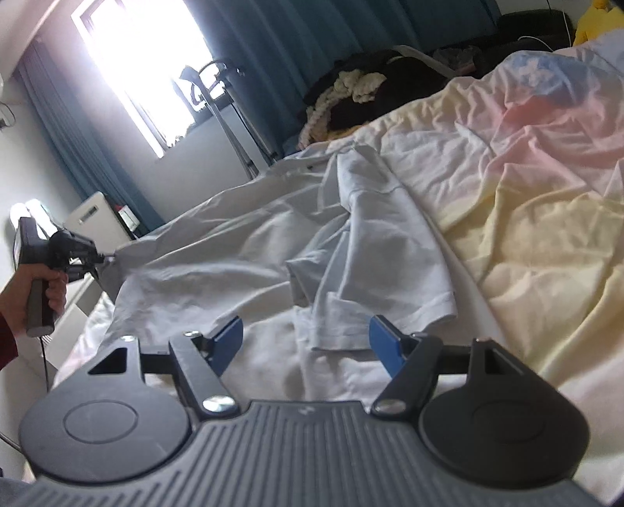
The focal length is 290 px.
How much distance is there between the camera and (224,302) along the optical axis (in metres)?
0.28

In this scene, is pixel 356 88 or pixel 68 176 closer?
pixel 356 88

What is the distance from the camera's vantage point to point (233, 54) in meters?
1.24

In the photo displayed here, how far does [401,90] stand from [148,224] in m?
1.72

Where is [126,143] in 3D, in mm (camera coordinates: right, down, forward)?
(-1191, -730, 1587)

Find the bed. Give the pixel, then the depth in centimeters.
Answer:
[546, 218], 18.0 centimeters

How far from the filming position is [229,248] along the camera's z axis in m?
0.37

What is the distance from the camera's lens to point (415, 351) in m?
0.08

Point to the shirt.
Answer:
(273,250)

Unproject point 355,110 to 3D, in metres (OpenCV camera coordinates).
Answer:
(0.211, -0.593, 1.105)

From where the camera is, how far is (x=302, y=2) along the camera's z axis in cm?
110.8

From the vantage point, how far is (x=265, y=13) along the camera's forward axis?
1128 millimetres

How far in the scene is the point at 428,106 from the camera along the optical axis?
1.482ft

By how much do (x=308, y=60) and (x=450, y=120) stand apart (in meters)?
1.23

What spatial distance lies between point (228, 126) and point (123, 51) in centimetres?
112.4

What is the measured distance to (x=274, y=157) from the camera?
1345 millimetres

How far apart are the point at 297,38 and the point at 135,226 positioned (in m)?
1.51

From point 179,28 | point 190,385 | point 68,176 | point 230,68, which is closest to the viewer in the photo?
point 190,385

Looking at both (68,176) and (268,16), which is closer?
(268,16)
